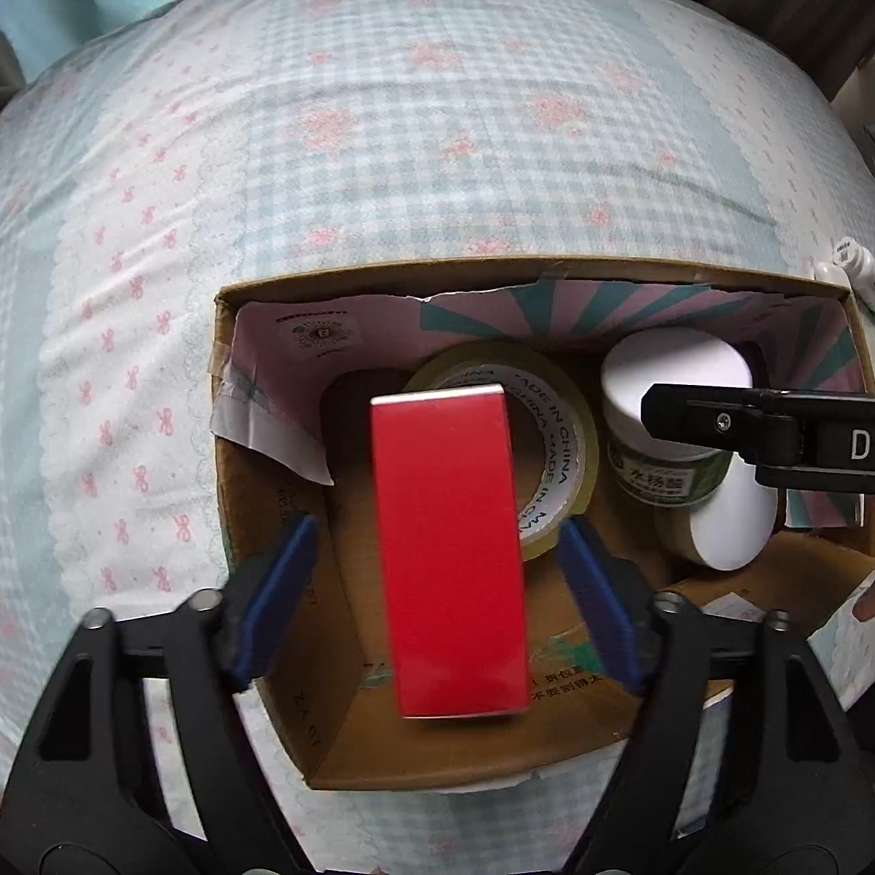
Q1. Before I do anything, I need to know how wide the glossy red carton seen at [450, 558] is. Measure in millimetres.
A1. ~44 millimetres.

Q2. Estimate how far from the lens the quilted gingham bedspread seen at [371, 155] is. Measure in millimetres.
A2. ~226 millimetres.

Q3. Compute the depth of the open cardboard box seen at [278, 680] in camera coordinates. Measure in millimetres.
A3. ~104 millimetres.

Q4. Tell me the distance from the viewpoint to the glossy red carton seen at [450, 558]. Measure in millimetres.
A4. ~122 millimetres.

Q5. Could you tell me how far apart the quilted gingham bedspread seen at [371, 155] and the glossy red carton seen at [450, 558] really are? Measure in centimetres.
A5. ~23.7 centimetres.

